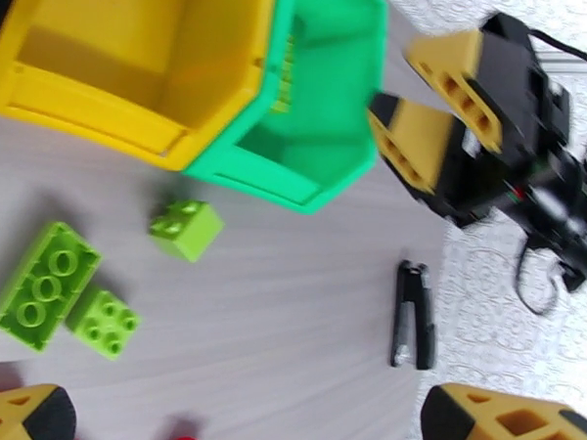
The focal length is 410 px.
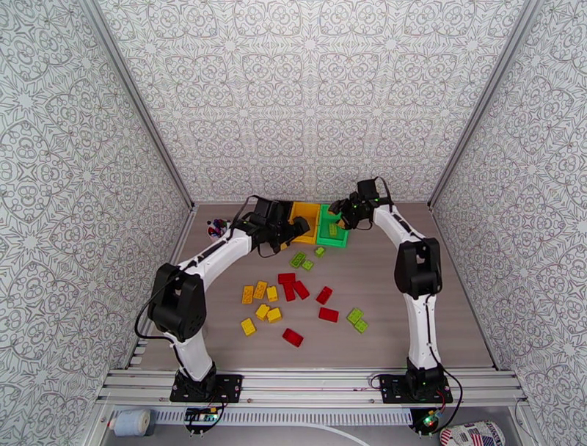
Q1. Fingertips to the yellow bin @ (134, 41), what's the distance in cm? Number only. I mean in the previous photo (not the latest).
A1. 21.9

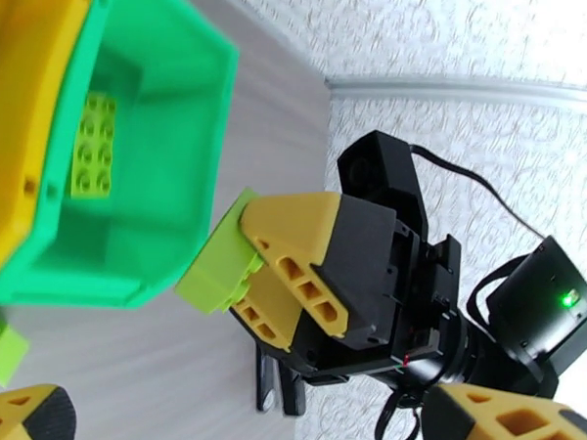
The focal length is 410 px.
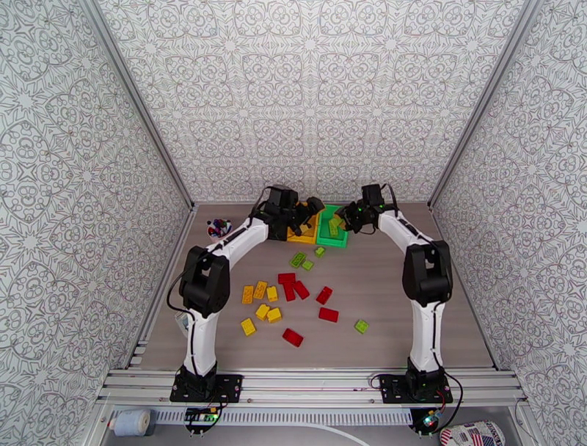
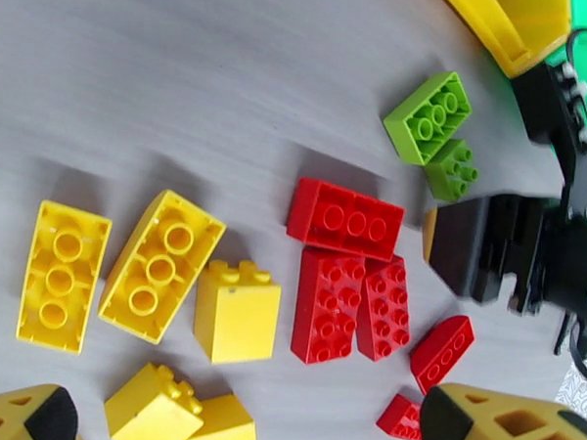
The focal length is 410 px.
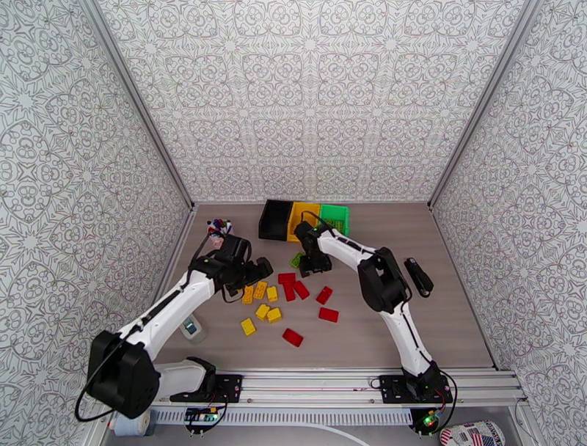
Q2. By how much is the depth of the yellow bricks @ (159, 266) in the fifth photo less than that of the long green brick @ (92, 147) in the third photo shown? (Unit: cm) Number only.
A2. 5.0

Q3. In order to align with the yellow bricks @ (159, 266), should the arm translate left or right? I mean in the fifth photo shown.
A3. left

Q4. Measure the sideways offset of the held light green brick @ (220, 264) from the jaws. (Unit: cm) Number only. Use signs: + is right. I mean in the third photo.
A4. -0.8

